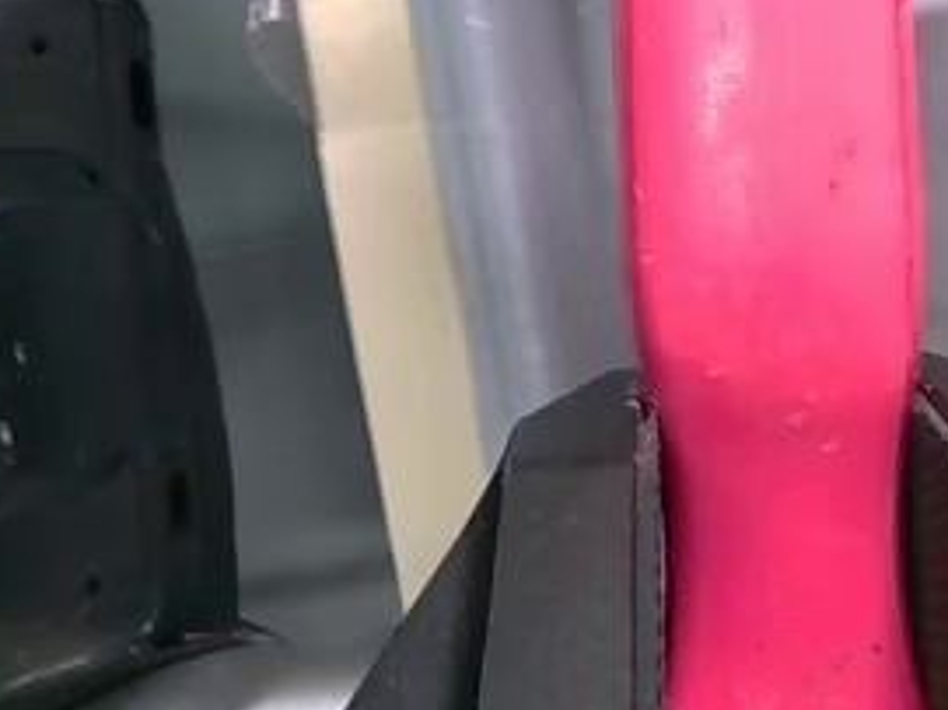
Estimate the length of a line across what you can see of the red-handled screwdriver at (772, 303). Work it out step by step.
Real size ≈ 1.8 cm
Endpoints: (638, 311), (918, 296)
Apparent size = √((918 - 638)² + (311 - 296)²) = 280 px
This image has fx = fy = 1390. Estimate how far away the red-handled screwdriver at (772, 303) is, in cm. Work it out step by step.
Distance from the camera = focal length × real size / apparent size = 1390 × 1.8 / 280 = 8.9 cm
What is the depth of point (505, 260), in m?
0.133
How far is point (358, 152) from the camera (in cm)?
16.2
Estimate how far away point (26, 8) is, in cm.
26.4
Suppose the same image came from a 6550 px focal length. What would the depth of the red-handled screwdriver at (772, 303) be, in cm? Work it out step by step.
Distance from the camera = focal length × real size / apparent size = 6550 × 1.8 / 280 = 42.1 cm
